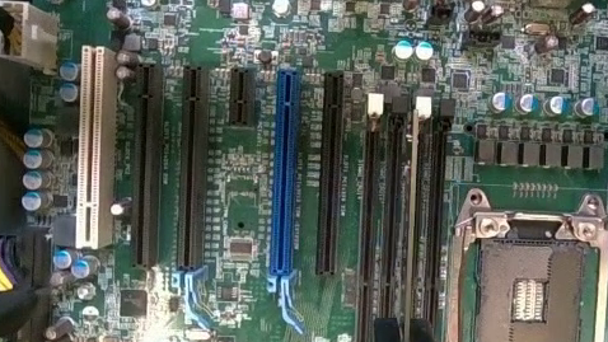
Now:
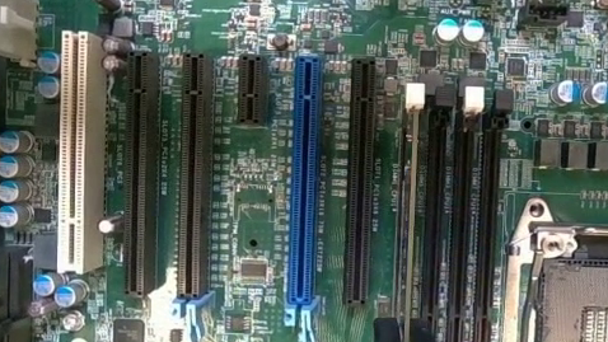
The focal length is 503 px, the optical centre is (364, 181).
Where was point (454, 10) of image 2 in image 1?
[410, 33]
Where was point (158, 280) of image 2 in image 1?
[159, 255]
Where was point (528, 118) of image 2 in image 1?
[469, 123]
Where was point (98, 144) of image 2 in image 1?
[110, 141]
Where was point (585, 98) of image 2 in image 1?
[516, 107]
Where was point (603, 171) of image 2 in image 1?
[531, 166]
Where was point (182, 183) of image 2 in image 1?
[182, 174]
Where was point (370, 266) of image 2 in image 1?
[339, 244]
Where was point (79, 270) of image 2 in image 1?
[94, 246]
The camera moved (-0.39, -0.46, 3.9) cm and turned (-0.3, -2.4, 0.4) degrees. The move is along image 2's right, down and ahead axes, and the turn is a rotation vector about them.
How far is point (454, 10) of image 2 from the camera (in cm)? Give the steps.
Match in image 1: (410, 33)
Lens distortion: small
Corrected for the turn = (410, 33) rotated by (0.3, 2.4, -0.4) degrees = (430, 29)
Disparity in x = 430 - 454 = -24 px
Pixels from centre = 430 - 364 = 66 px
Depth = (focal length * move right - pixels from centre * move ahead) / disparity = (503 * (-0.39) - 66 * 3.9) / (-24) = (-196.17 - 257.4) / (-24) = -453.57 / (-24) = 18.9 cm
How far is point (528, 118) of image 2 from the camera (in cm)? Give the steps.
Match in image 1: (469, 123)
Lens distortion: small
Corrected for the turn = (469, 123) rotated by (0.3, 2.4, -0.4) degrees = (491, 119)
Disparity in x = 491 - 528 = -37 px
Pixels from centre = 491 - 364 = 127 px
Depth = (focal length * move right - pixels from centre * move ahead) / disparity = (503 * (-0.39) - 127 * 3.9) / (-37) = (-196.17 - 495.3) / (-37) = -691.47 / (-37) = 18.7 cm
